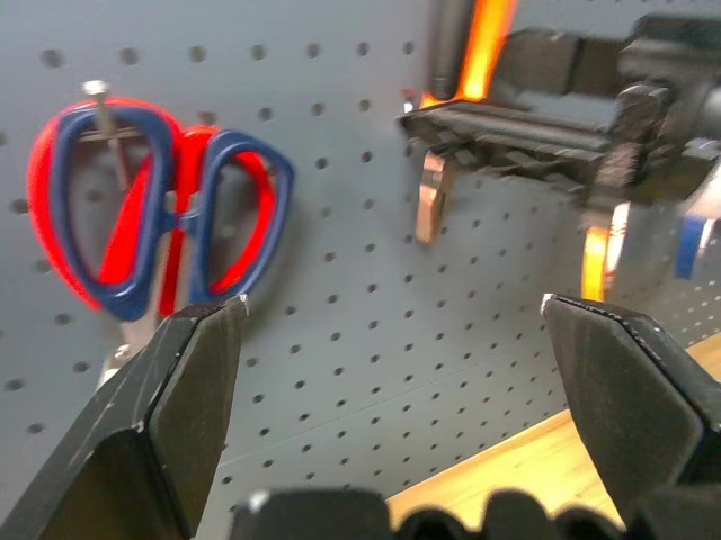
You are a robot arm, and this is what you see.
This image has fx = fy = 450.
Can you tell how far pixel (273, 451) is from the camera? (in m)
0.270 metres

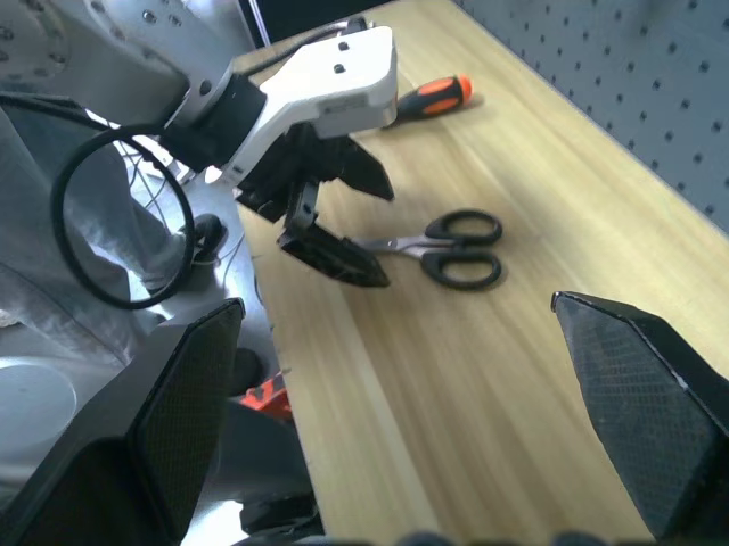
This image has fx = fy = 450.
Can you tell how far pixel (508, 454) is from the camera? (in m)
0.231 metres

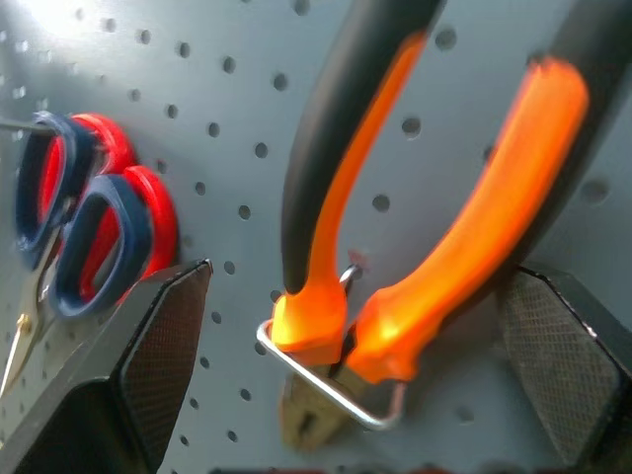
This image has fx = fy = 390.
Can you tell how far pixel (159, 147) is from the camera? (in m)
0.168 metres

